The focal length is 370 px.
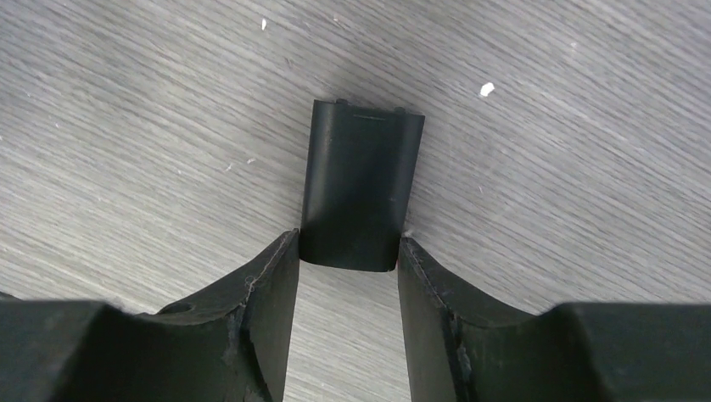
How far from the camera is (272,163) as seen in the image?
145 mm

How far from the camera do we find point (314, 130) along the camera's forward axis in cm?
12.9

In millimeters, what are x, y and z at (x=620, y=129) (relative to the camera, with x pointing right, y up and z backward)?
(96, 26, -131)

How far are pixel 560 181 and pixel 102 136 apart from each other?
0.18 m

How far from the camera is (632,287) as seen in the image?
155mm

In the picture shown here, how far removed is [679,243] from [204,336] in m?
0.18

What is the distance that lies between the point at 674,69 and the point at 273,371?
0.528ft

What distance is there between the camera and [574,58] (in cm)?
12.3

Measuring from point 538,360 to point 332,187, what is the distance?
9.7 cm

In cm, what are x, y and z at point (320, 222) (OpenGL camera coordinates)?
(-1.3, -0.8, -13.7)

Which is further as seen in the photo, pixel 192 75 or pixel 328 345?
pixel 328 345

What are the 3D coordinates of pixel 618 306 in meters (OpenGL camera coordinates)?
(0.025, -0.010, -0.034)

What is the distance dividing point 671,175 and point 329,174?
0.419 ft

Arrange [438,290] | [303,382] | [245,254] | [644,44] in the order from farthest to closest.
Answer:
[303,382], [245,254], [644,44], [438,290]

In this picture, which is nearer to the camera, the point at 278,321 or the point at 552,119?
the point at 278,321

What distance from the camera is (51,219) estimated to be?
163mm

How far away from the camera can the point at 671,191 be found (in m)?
0.14

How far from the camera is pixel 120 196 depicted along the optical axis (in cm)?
15.6

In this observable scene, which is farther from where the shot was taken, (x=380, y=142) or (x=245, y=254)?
(x=245, y=254)

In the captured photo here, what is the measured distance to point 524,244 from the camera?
0.495ft

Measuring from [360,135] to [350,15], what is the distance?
0.132 ft

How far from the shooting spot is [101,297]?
0.18 m

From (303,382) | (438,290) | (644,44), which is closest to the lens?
(438,290)
